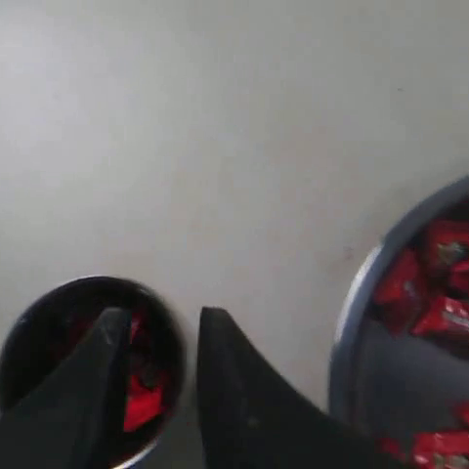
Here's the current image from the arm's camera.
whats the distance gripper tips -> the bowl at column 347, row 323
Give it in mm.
Approx. 118 millimeters
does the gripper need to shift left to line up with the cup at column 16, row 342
Yes
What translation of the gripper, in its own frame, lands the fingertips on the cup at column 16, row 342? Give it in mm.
53 millimeters to the left, 30 millimeters down and 44 millimeters forward
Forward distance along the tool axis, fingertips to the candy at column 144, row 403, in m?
Approx. 0.046 meters
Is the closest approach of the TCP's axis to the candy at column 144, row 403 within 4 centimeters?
No
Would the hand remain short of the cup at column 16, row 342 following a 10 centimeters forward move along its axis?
No
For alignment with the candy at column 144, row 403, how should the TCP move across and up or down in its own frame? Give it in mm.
9 millimeters to the left and 60 millimeters down
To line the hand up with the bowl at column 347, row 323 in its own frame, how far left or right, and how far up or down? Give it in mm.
78 millimeters to the right and 45 millimeters down
